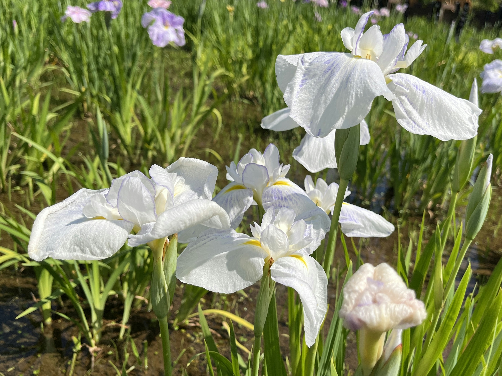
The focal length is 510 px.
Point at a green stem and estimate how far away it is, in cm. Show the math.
Location: (334, 226)
Endpoints: (328, 278), (343, 179)
Apparent span = sqrt((343 - 328)^2 + (278 - 179)^2) = 100 px
Real span ≈ 7.6 cm
Distance from the camera = focal length * real span / apparent span = 510 * 7.6 / 100 = 38.8 cm
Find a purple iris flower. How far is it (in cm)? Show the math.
Location: (164, 27)
Endpoints: (143, 14), (184, 40)
Apparent span = sqrt((184 - 143)^2 + (40 - 14)^2) = 49 px
Real span ≈ 11.9 cm
Distance from the camera = focal length * real span / apparent span = 510 * 11.9 / 49 = 123.9 cm
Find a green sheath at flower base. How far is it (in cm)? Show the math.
Location: (478, 201)
Endpoints: (469, 239), (490, 154)
Apparent span = sqrt((490 - 469)^2 + (239 - 154)^2) = 88 px
Real span ≈ 7.6 cm
Distance from the camera = focal length * real span / apparent span = 510 * 7.6 / 88 = 44.0 cm
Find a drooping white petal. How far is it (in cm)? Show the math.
Location: (333, 92)
Endpoints: (289, 107), (382, 74)
Apparent span = sqrt((382 - 289)^2 + (107 - 74)^2) = 99 px
Real span ≈ 7.0 cm
Distance from the camera = focal length * real span / apparent span = 510 * 7.0 / 99 = 36.1 cm
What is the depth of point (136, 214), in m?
0.344
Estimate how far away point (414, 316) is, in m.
0.272
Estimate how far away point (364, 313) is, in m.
0.274
